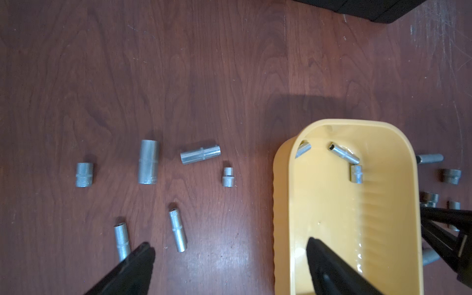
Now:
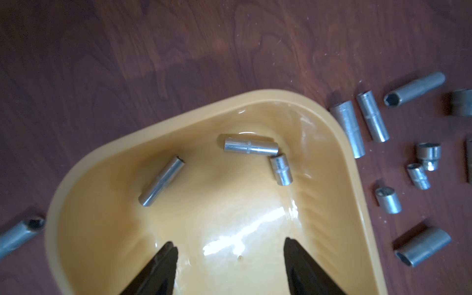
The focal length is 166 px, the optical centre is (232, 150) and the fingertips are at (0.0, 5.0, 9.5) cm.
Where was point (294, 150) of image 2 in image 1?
[368, 164]
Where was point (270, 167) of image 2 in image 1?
[349, 170]
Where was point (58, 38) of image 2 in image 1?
[265, 60]
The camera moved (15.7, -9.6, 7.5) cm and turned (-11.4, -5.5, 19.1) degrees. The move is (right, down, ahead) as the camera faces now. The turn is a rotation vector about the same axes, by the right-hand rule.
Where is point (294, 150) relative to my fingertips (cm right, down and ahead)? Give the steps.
In image 1: (368, 164)
Lens distortion: small
Without the rotation = (368, 164) rotated by (11.4, 5.5, -19.1) degrees = (393, 77)
Disparity in x = 393 - 294 = 99 px
Pixels from centre = 393 - 232 = 161 px
Depth = (focal length × move right - pixels from centre × move ahead) / disparity = (166 × 15.7 - 161 × 7.5) / 99 = (2606.2 - 1207.5) / 99 = 1398.7 / 99 = 14.1 cm
Right of the camera = (x - centre x) × depth / focal length = (294 - 232) × 14.1 / 166 = 5.3 cm
Down from the camera = (y - centre y) × depth / focal length = (150 - 150) × 14.1 / 166 = 0.0 cm
From the fingertips = (right, down, depth) - fingertips = (5.3, 0.0, 14.1) - (0.0, 5.0, 9.5) = (5.3, -5.0, 4.6) cm
Between the fingers? no
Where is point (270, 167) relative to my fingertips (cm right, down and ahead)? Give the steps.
In image 1: (349, 170)
Lens distortion: small
Without the rotation = (349, 170) rotated by (11.4, 5.5, -19.1) degrees = (372, 92)
Disparity in x = 372 - 270 = 102 px
Pixels from centre = 372 - 232 = 140 px
Depth = (focal length × move right - pixels from centre × move ahead) / disparity = (166 × 15.7 - 140 × 7.5) / 102 = (2606.2 - 1050) / 102 = 1556.2 / 102 = 15.3 cm
Right of the camera ≈ 3.5 cm
Down from the camera ≈ 1.4 cm
From the fingertips = (right, down, depth) - fingertips = (3.5, 1.4, 15.3) - (0.0, 5.0, 9.5) = (3.5, -3.6, 5.8) cm
Between the fingers? no
